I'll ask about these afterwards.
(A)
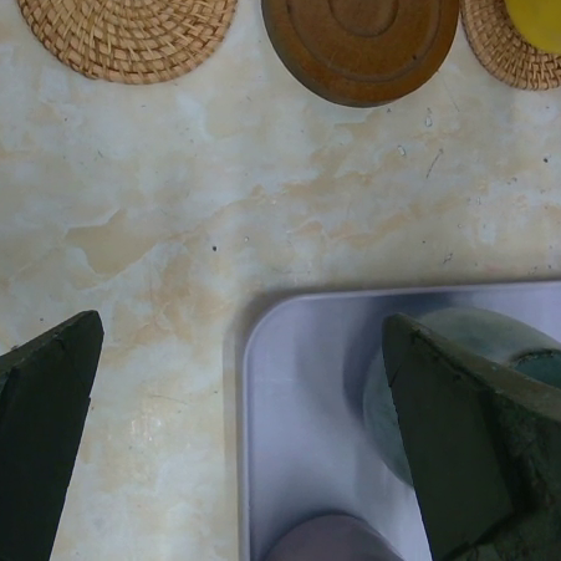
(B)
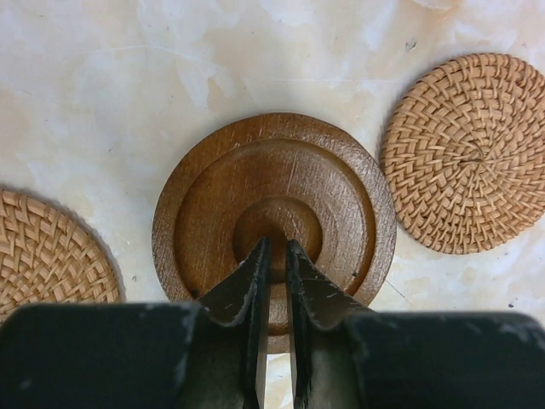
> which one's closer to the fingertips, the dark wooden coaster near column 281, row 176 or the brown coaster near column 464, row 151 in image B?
the dark wooden coaster
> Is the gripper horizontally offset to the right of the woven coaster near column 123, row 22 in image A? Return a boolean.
true
